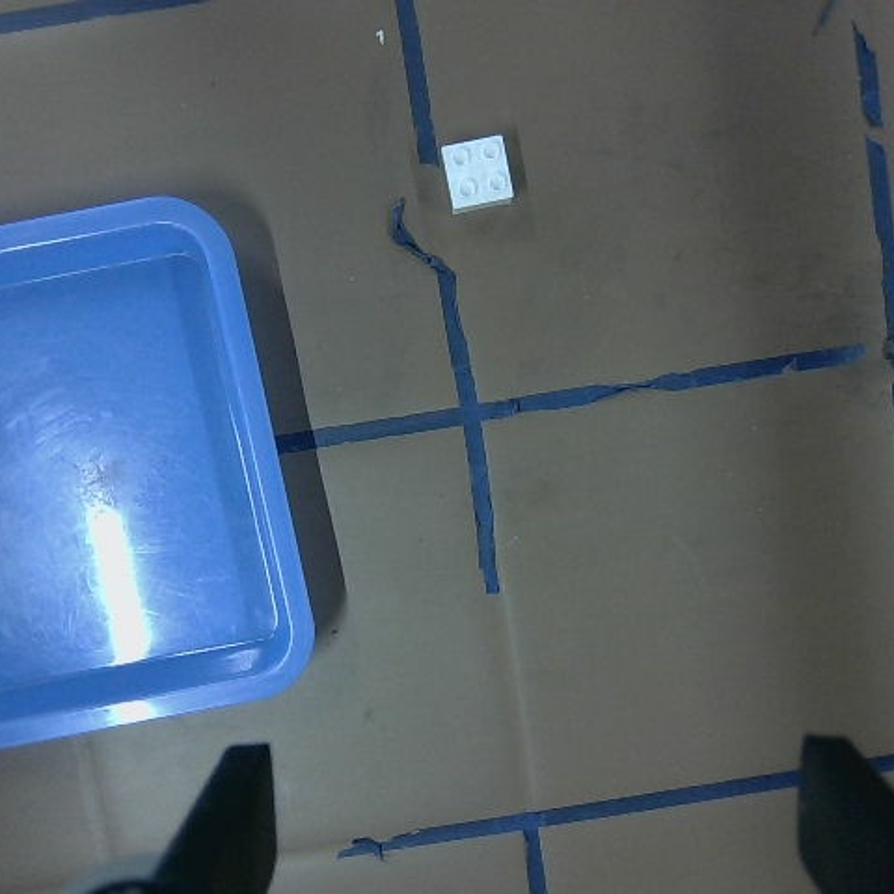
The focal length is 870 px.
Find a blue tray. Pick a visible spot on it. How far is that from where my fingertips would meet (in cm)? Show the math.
Where the fingertips would meet: pixel (531, 759), depth ≈ 16.0 cm
Blue tray: pixel (84, 567), depth ≈ 47.7 cm
Ahead = object depth - fingertip depth = 47.7 - 16.0 = 31.7 cm
Right of the fingertips ≈ -22.2 cm
Down from the fingertips ≈ 0.8 cm
Straight-line distance = √(ahead² + right² + down²) = √(31.7² + (-22.2)² + 0.8²) = 38.7 cm
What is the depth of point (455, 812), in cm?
49.8
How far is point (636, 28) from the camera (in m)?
0.450
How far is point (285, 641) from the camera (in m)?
0.460
